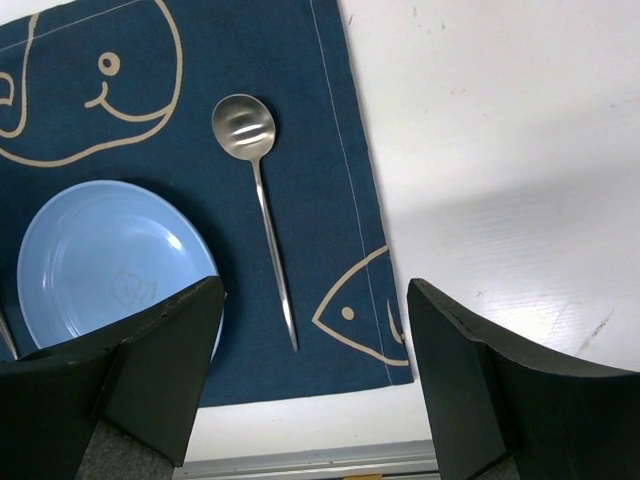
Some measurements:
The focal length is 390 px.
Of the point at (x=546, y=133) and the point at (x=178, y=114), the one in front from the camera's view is the point at (x=546, y=133).
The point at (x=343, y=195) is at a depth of 31 centimetres.
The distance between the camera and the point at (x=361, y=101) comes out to 30 centimetres.
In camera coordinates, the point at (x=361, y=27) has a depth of 29 centimetres.
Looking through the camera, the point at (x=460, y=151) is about 29 centimetres away.
